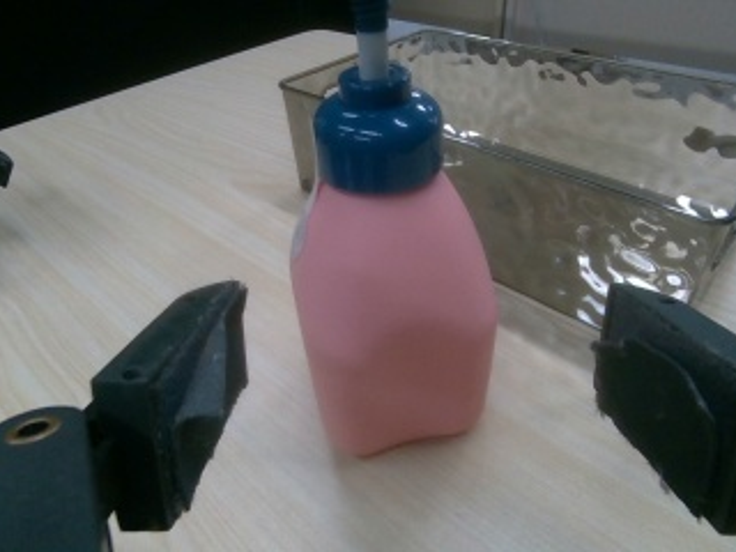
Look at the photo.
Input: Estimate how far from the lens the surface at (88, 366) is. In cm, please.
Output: 24.9 cm
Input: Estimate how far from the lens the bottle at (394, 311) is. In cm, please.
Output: 15.0 cm
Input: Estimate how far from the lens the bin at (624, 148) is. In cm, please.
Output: 33.6 cm
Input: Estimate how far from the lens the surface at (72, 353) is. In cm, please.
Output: 25.7 cm
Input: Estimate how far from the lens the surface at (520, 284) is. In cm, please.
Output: 26.1 cm
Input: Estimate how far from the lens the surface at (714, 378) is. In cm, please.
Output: 7.0 cm
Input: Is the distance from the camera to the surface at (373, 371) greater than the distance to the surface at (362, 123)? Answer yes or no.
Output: Yes
